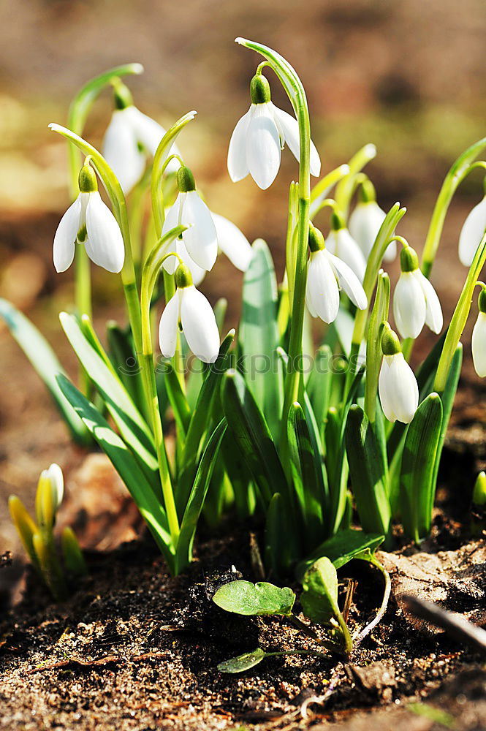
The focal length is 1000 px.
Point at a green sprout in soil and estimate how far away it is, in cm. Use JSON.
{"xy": [45, 536], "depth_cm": 35.0}
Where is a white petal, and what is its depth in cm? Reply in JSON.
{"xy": [262, 145], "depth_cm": 28.3}
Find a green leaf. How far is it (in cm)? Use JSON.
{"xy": [262, 335], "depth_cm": 35.3}
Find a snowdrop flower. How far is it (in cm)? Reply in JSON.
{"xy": [264, 138], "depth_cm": 28.3}
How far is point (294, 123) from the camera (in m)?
0.292
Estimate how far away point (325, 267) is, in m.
0.292
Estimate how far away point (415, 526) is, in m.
0.338
